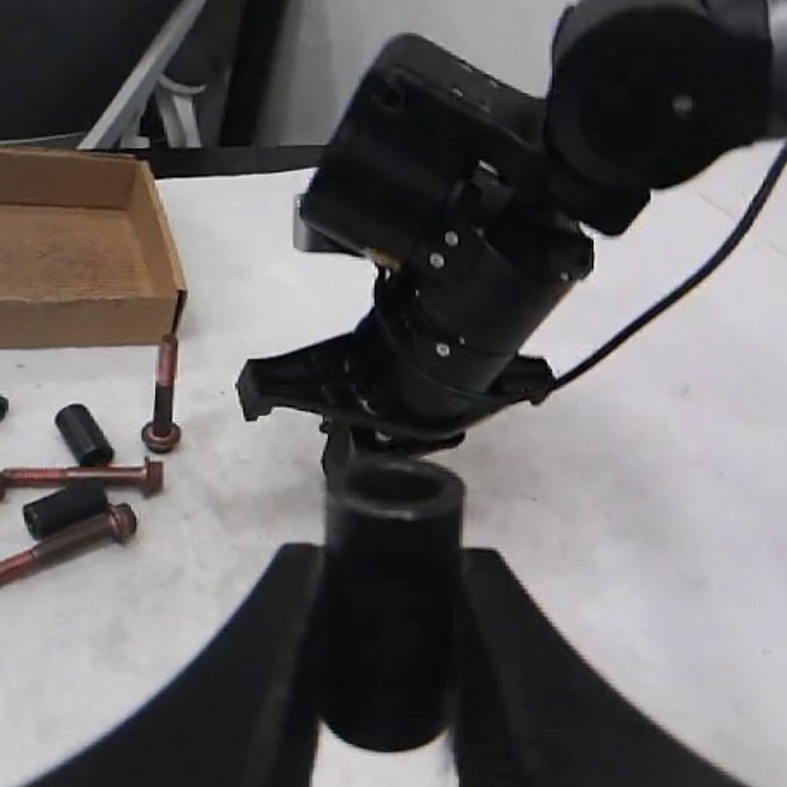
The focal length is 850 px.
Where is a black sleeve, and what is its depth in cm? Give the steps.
Pixel: (392, 504)
Opposite edges: (374, 751), (401, 457)
Span in pixels = sqrt((401 - 374)^2 + (751 - 457)^2) = 295 px
Physical span ≈ 3.8 cm
Distance = focal length * physical span / span in pixels = 850 * 3.8 / 295 = 10.9 cm
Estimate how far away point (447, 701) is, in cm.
11.1
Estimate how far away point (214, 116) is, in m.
1.739
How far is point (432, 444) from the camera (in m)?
0.402
